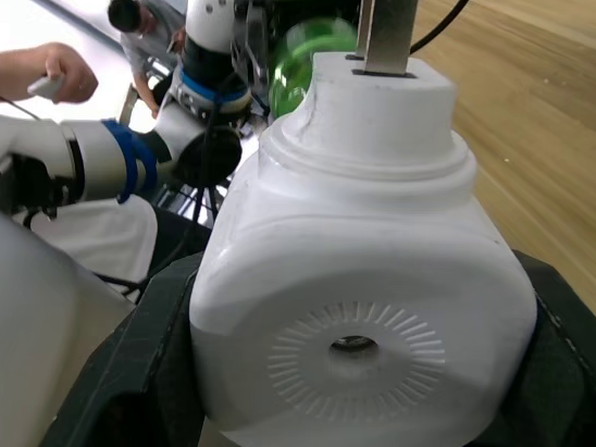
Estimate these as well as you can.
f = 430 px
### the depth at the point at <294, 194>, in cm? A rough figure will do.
7 cm

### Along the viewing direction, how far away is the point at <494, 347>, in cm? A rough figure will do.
7 cm

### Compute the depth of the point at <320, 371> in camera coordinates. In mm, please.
74 mm

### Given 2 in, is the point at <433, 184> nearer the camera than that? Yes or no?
no

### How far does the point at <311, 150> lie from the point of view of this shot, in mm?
64 mm

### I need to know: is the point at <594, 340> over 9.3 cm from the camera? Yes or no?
no

